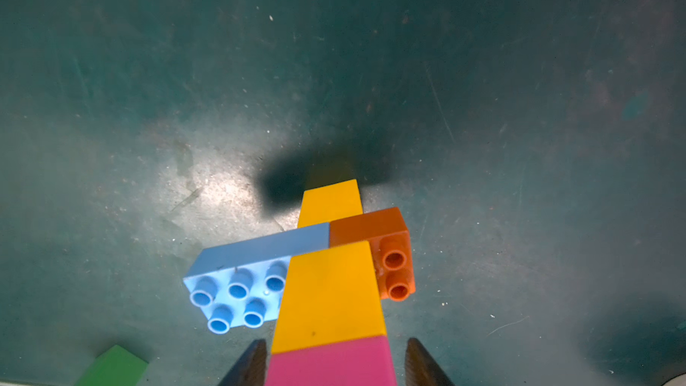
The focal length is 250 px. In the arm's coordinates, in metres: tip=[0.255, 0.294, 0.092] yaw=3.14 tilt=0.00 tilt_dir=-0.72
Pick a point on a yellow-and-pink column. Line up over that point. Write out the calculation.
Yellow-and-pink column: pixel (329, 291)
Where the gripper would land: (330, 235)
Error right in the picture ≈ 0.000 m
Error up in the picture ≈ 0.029 m (as if seen from straight overhead; perspective puts the point's pixel below the landing spot)
Picture right, in the arm's axes = (cos(yaw), sin(yaw)) = (cos(3.14), sin(3.14)) = (-1.000, 0.002)
Picture up, in the arm's axes = (-sin(yaw), cos(yaw)) = (-0.002, -1.000)
Move = error right × picture right + error up × picture up = 0.000 × (-1.000, 0.002) + 0.029 × (-0.002, -1.000) = (0.000, -0.029) m
New position = tip + move = (0.255, 0.294) + (0.000, -0.029) = (0.255, 0.265) m
Length of the move = √(0.000² + (-0.029)²) = 0.029 m
Lined up before the move (within 0.02 m)? 0.029 ≥ 0.02, so no
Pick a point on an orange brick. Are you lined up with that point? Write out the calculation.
Orange brick: pixel (384, 243)
Where the gripper would land: (330, 235)
Error right in the picture ≈ 0.021 m
Error up in the picture ≈ 0.034 m (as if seen from straight overhead; perspective puts the point's pixel below the landing spot)
Picture right, in the arm's axes = (cos(yaw), sin(yaw)) = (cos(3.14), sin(3.14)) = (-1.000, 0.002)
Picture up, in the arm's axes = (-sin(yaw), cos(yaw)) = (-0.002, -1.000)
Move = error right × picture right + error up × picture up = 0.021 × (-1.000, 0.002) + 0.034 × (-0.002, -1.000) = (-0.021, -0.034) m
New position = tip + move = (0.255, 0.294) + (-0.021, -0.034) = (0.234, 0.260) m
Length of the move = √((-0.021)² + (-0.034)²) = 0.040 m
Lined up (within 0.02 m)? 0.040 ≥ 0.02, so no
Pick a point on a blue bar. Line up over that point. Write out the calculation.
Blue bar: pixel (242, 287)
Where the gripper would land: (330, 235)
Error right in the picture ≈ -0.037 m
Error up in the picture ≈ 0.012 m (as if seen from straight overhead; perspective puts the point's pixel below the landing spot)
Picture right, in the arm's axes = (cos(yaw), sin(yaw)) = (cos(3.14), sin(3.14)) = (-1.000, 0.002)
Picture up, in the arm's axes = (-sin(yaw), cos(yaw)) = (-0.002, -1.000)
Move = error right × picture right + error up × picture up = -0.037 × (-1.000, 0.002) + 0.012 × (-0.002, -1.000) = (0.037, -0.012) m
New position = tip + move = (0.255, 0.294) + (0.037, -0.012) = (0.292, 0.282) m
Length of the move = √(0.037² + (-0.012)²) = 0.039 m
Lined up before the move (within 0.02 m)? 0.039 ≥ 0.02, so no
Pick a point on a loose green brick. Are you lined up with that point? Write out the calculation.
Loose green brick: pixel (101, 385)
Where the gripper would land: (330, 235)
Error right in the picture ≈ -0.174 m
Error up in the picture ≈ -0.110 m
Picture right, in the arm's axes = (cos(yaw), sin(yaw)) = (cos(3.14), sin(3.14)) = (-1.000, 0.002)
Picture up, in the arm's axes = (-sin(yaw), cos(yaw)) = (-0.002, -1.000)
Move = error right × picture right + error up × picture up = -0.174 × (-1.000, 0.002) + (-0.110) × (-0.002, -1.000) = (0.174, 0.110) m
New position = tip + move = (0.255, 0.294) + (0.174, 0.110) = (0.429, 0.404) m
Length of the move = √(0.174² + 0.110²) = 0.206 m
Lined up (within 0.02 m)? 0.206 ≥ 0.02, so no
